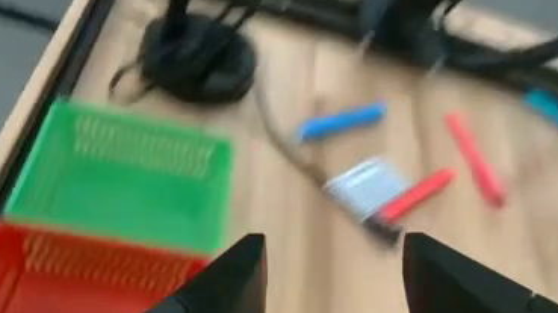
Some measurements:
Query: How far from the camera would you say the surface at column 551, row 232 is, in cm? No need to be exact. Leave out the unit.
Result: 57
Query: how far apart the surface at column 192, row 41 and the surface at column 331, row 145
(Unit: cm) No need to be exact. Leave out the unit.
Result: 19
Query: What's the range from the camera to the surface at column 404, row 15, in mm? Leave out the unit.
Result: 635
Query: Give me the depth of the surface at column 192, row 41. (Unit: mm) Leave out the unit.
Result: 524
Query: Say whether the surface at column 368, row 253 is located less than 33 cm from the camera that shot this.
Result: no
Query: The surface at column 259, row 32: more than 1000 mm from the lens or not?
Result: no
